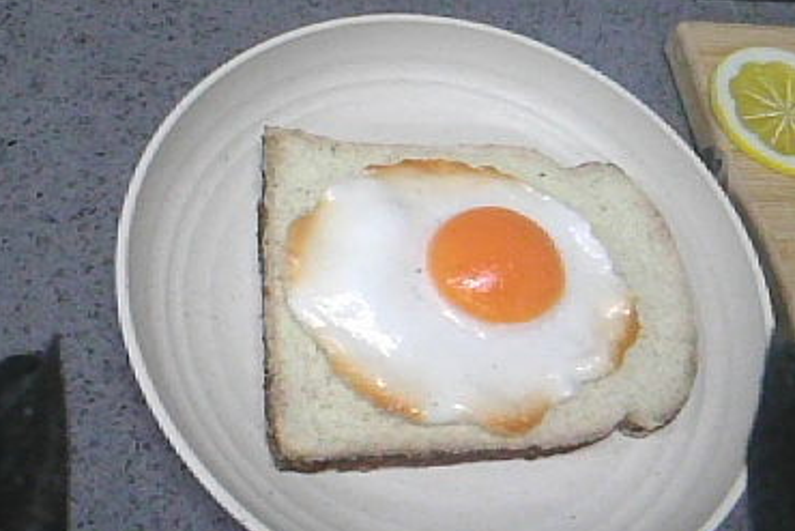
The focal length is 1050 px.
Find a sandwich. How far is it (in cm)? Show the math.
Position in the image: (458, 295)
Endpoints: (263, 300), (685, 283)
Apparent size = √((685 − 263)² + (300 − 283)²) = 422 px
Real size ≈ 13.3 cm
Distance from the camera = focal length × real size / apparent size = 1050 × 13.3 / 422 = 33.1 cm
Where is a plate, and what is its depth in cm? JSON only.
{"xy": [211, 241], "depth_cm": 32.4}
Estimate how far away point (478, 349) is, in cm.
30.0
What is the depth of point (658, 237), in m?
0.341
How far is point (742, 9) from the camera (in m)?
0.447
